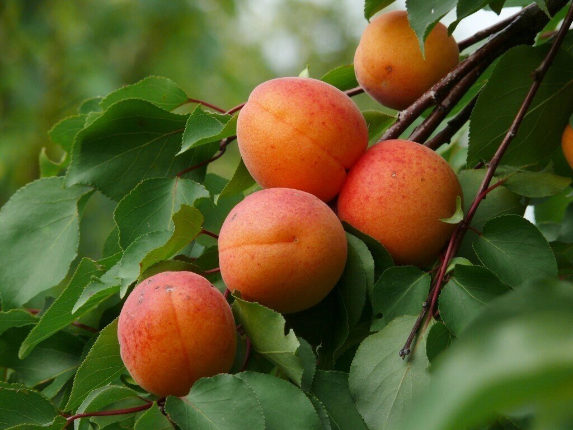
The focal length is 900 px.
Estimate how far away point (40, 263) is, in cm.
37.6
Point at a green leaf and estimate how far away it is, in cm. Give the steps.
Position in the image: (130, 148)
Edges: (70, 163), (211, 149)
Size in pixels = sqrt((211 - 70)^2 + (163 - 149)^2) = 142 px
Actual size ≈ 5.7 cm
Depth = focal length * actual size / size in pixels = 900 * 5.7 / 142 = 36.1 cm
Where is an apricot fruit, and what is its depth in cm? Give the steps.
Position in the image: (301, 136)
Edges: (238, 118), (362, 152)
Size in pixels = sqrt((362 - 238)^2 + (152 - 118)^2) = 129 px
Actual size ≈ 4.6 cm
Depth = focal length * actual size / size in pixels = 900 * 4.6 / 129 = 32.1 cm
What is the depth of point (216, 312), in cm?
29.0
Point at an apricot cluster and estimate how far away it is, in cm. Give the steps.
Position in the image: (296, 208)
Edges: (142, 383), (455, 43)
Size in pixels = sqrt((455 - 142)^2 + (383 - 43)^2) = 462 px
Actual size ≈ 16.0 cm
Depth = focal length * actual size / size in pixels = 900 * 16.0 / 462 = 31.2 cm
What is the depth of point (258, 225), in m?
0.295
